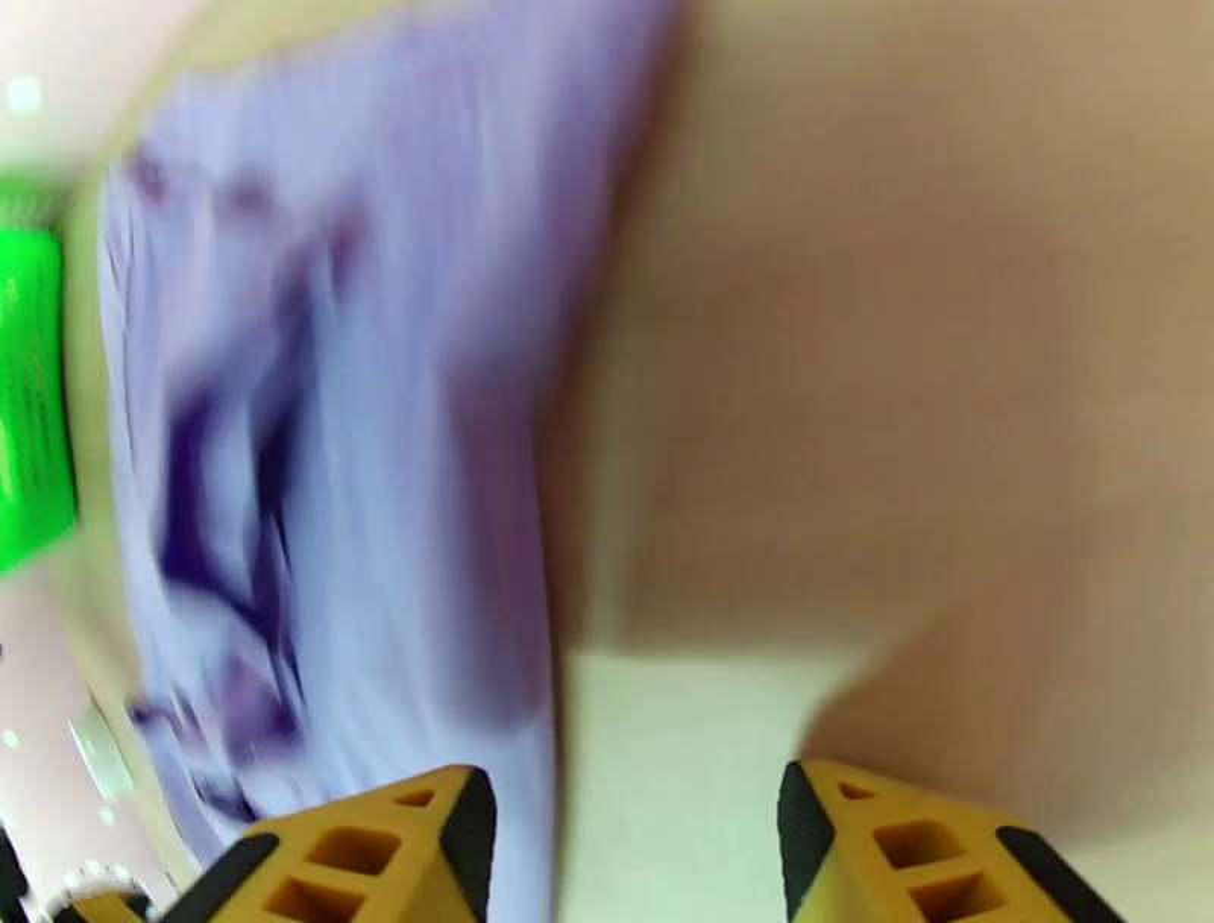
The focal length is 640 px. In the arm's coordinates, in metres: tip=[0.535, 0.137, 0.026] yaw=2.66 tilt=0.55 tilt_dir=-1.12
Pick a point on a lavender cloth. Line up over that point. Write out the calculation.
Lavender cloth: at (351, 228)
Going straight down, the gripper lands at: (678, 752)
Gap right in the picture ≈ -0.066 m
Gap up in the picture ≈ 0.094 m
Picture right, in the arm's axes = (cos(yaw), sin(yaw)) = (cos(2.66), sin(2.66)) = (-0.886, 0.463)
Picture up, in the arm's axes = (-sin(yaw), cos(yaw)) = (-0.463, -0.886)
Move = gap right × picture right + gap up × picture up = -0.066 × (-0.886, 0.463) + 0.094 × (-0.463, -0.886) = (0.015, -0.114) m
New position = tip + move = (0.535, 0.137) + (0.015, -0.114) = (0.550, 0.023) m
Distance to move = √(0.015² + (-0.114)²) = 0.115 m
Lined up before moving (within 0.02 m)? 0.115 ≥ 0.02, so no
